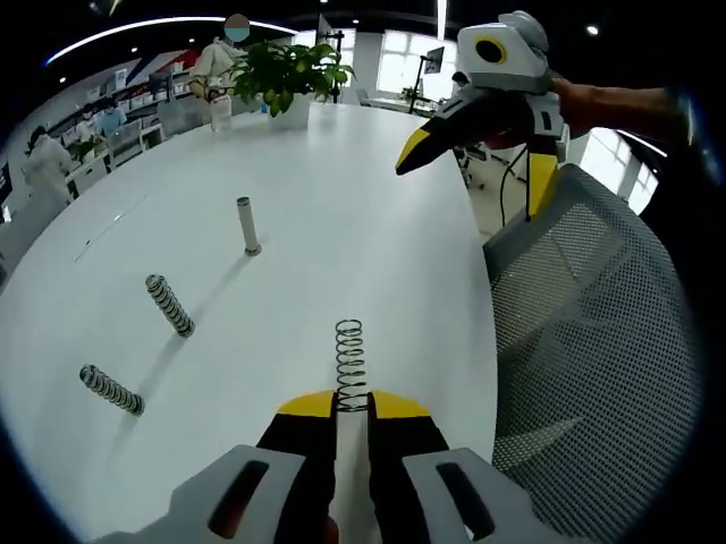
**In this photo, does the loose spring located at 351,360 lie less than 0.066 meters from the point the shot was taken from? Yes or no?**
No

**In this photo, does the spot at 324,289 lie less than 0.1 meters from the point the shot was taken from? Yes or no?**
No

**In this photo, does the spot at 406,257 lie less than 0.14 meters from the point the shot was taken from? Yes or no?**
No

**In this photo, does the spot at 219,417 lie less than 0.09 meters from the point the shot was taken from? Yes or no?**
No

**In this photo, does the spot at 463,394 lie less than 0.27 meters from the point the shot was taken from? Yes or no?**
Yes

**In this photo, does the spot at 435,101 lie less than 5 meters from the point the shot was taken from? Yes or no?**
Yes

